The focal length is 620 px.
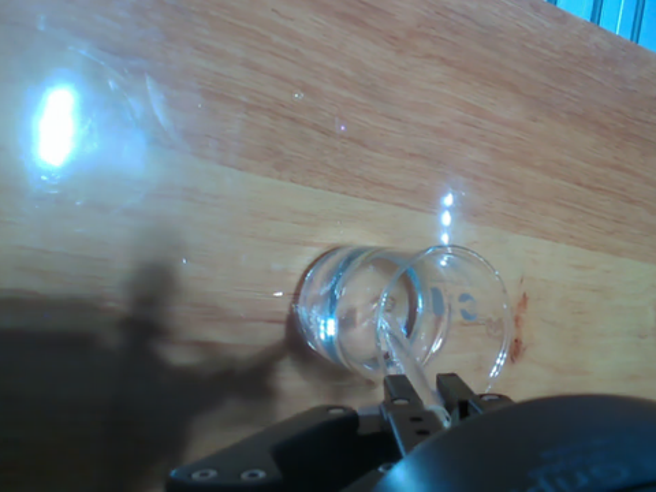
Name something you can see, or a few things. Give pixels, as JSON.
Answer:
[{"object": "glass rod", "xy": [398, 349]}]

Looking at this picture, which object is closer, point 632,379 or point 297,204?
point 297,204

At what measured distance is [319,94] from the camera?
14.69 inches

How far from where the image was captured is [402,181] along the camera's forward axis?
0.403m

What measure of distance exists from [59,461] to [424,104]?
301 millimetres

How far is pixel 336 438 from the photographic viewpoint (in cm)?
13.1

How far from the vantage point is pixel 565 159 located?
465 mm

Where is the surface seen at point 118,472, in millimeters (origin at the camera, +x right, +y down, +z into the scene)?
(-113, 122, 332)

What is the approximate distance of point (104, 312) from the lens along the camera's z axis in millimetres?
325

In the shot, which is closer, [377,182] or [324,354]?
[324,354]

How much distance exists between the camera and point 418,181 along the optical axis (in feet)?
1.340

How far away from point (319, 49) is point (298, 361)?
7.43 inches

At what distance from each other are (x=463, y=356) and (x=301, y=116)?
0.199 m

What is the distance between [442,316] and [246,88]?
7.39 inches

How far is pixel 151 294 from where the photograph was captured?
0.335m

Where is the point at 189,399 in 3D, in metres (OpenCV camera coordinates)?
(-0.078, 0.087, 0.348)

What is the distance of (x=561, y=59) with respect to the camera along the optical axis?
0.458 meters

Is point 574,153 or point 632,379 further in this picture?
point 632,379
